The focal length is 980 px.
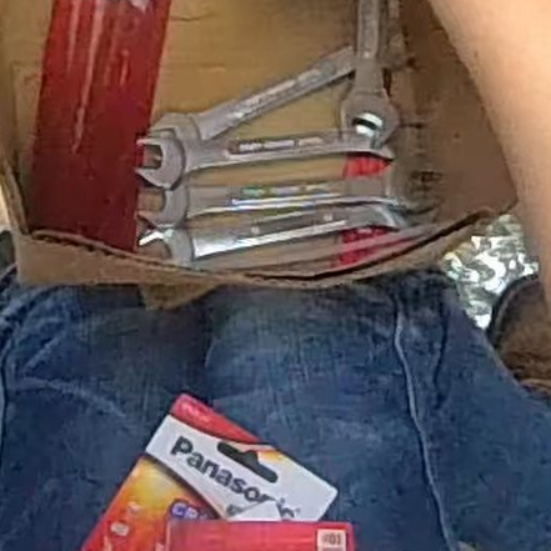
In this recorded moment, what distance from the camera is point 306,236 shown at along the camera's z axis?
1.526 ft

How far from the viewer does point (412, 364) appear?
51.8cm

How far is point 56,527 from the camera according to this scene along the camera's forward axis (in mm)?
491

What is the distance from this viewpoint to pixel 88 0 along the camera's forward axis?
46.9 cm

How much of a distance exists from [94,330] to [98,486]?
0.080 metres

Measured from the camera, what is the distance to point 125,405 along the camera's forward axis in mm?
497

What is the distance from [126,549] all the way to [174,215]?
167mm

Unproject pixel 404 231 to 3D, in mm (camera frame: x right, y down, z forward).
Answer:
(61, -20, 470)

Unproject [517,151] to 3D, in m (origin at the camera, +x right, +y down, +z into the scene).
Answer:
(0.077, -0.039, 0.318)

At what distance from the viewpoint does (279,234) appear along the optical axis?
1.519 feet

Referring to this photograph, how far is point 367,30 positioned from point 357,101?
0.122 ft

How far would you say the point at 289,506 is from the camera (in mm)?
483

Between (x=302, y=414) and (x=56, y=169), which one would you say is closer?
(x=56, y=169)

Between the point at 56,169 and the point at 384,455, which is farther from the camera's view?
the point at 384,455

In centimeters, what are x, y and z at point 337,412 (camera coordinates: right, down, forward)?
(3.2, 7.0, 49.6)

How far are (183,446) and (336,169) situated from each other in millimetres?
153

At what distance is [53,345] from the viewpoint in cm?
50.4

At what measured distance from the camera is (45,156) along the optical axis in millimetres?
445

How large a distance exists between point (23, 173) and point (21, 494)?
171 millimetres

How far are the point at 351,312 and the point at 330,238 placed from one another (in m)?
0.051

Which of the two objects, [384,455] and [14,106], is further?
[384,455]
